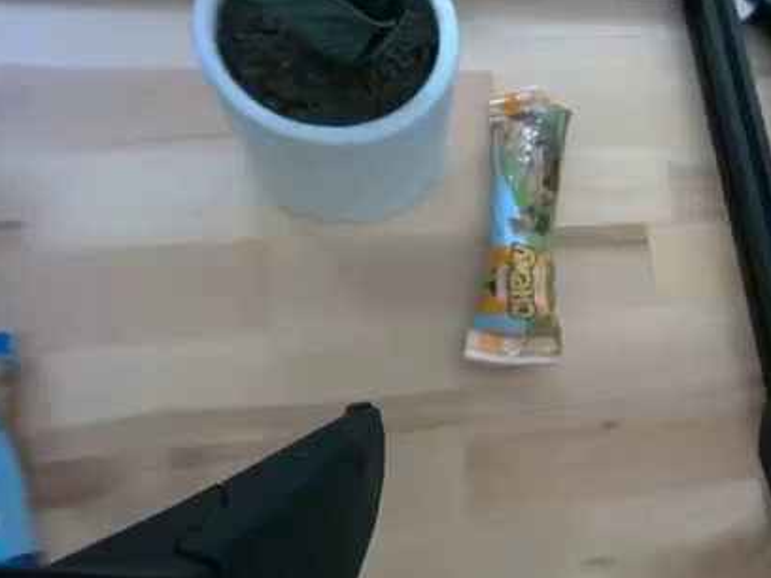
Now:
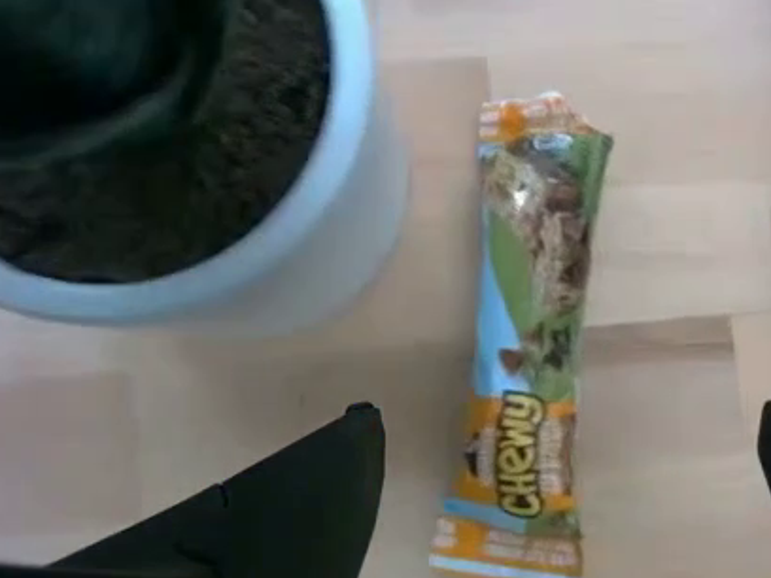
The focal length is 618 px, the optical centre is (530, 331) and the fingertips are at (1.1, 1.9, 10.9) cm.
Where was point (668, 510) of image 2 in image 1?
[612, 339]
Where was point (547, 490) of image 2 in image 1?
[538, 303]
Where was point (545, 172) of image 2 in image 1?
[532, 126]
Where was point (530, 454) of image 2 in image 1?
[528, 279]
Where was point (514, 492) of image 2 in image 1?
[519, 302]
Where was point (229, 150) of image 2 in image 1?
[384, 73]
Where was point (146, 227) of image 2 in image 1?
[343, 109]
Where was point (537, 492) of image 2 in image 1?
[533, 302]
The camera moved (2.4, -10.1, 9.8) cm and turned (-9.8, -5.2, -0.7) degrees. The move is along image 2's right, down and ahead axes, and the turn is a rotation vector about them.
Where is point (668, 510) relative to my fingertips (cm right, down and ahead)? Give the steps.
Same point in image 1: (612, 339)
Lens distortion: small
Without the rotation = (612, 339) rotated by (9.8, 5.2, 0.7) degrees = (672, 233)
Parallax in y = 233 - 510 = -277 px
Pixels from centre = 233 - 331 = -98 px
Depth = (focal length * move down - pixels from centre * move ahead) / parallax = (618 * (-10.1) - (-98) * 9.8) / (-277) = (-6241.8 - (-960.4)) / (-277) = -5281.4 / (-277) = 19.1 cm
Right of the camera = (x - centre x) * depth / focal length = (668 - 530) * 19.1 / 618 = 4.3 cm
Down from the camera = (y - centre y) * depth / focal length = (510 - 331) * 19.1 / 618 = 5.5 cm
From the fingertips = (right, down, depth) - fingertips = (4.3, 5.5, 19.1) - (1.1, 1.9, 10.9) = (3.2, 3.6, 8.2) cm
Would closing now pinch that exact spot? no
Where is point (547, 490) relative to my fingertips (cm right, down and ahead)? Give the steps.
Same point in image 1: (538, 303)
Lens distortion: small
Without the rotation = (538, 303) rotated by (9.8, 5.2, 0.7) degrees = (596, 195)
Parallax in y = 195 - 490 = -295 px
Pixels from centre = 195 - 331 = -136 px
Depth = (focal length * move down - pixels from centre * move ahead) / parallax = (618 * (-10.1) - (-136) * 9.8) / (-295) = (-6241.8 - (-1332.8)) / (-295) = -4909 / (-295) = 16.6 cm
Right of the camera = (x - centre x) * depth / focal length = (547 - 530) * 16.6 / 618 = 0.5 cm
Down from the camera = (y - centre y) * depth / focal length = (490 - 331) * 16.6 / 618 = 4.3 cm
From the fingertips = (right, down, depth) - fingertips = (0.5, 4.3, 16.6) - (1.1, 1.9, 10.9) = (-0.6, 2.4, 5.7) cm
Would closing now pinch that exact spot? no
